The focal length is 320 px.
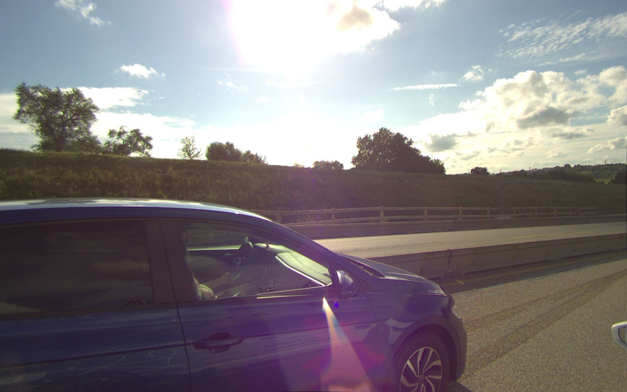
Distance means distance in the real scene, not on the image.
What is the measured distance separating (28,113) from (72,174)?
27677 millimetres

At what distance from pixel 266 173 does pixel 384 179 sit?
2599 cm

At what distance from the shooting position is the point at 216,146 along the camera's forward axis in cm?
5973

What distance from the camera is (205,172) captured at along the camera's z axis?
47788 mm

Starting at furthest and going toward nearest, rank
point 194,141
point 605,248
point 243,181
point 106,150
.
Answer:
1. point 194,141
2. point 106,150
3. point 243,181
4. point 605,248

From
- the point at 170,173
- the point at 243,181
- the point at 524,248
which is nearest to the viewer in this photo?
the point at 524,248

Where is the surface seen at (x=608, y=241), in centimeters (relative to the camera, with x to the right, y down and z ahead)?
(939, 132, 1031)

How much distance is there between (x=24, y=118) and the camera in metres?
54.1

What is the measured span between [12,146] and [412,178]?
7123 centimetres

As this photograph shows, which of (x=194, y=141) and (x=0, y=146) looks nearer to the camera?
(x=0, y=146)

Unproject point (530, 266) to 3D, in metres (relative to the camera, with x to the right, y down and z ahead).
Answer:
(4.74, 1.44, 7.09)

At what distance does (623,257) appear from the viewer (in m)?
8.38

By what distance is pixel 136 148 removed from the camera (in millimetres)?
55273

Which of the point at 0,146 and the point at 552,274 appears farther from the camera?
the point at 0,146

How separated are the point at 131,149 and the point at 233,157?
17.2 m

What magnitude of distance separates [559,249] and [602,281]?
2.80 m

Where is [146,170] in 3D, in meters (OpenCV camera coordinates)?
(-22.95, -3.66, 43.45)

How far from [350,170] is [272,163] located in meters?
16.8

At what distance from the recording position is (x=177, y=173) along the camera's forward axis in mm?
45024

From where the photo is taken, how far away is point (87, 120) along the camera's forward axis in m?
57.2

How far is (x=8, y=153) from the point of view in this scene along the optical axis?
37818mm

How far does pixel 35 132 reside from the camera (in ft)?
177

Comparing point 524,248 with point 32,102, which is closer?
point 524,248
